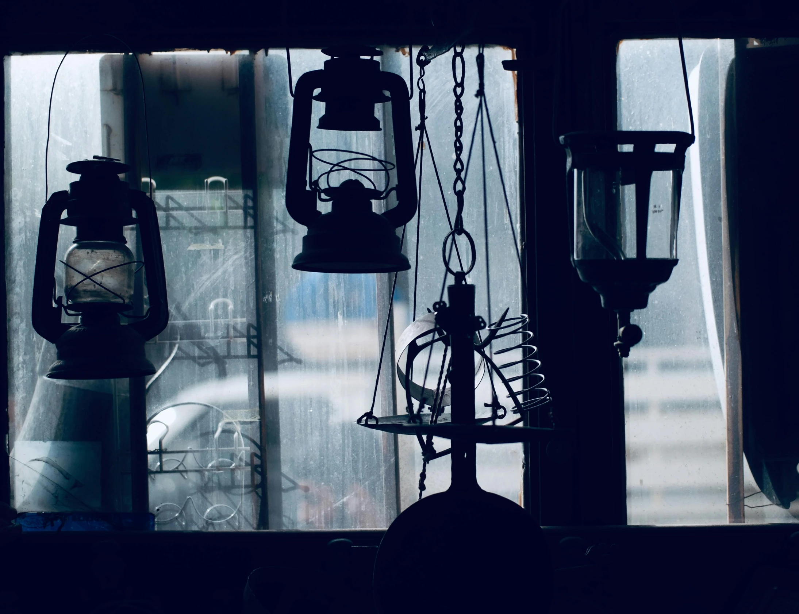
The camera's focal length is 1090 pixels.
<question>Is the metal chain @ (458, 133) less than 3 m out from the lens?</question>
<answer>Yes</answer>
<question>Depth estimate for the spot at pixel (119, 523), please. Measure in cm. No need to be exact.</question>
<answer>156</answer>
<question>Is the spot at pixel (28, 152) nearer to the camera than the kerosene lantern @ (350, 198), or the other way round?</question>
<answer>kerosene lantern @ (350, 198)</answer>
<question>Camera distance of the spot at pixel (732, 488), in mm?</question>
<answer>1609</answer>
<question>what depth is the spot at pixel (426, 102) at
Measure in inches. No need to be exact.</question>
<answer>63</answer>
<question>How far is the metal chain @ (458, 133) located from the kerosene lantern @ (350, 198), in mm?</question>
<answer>146</answer>
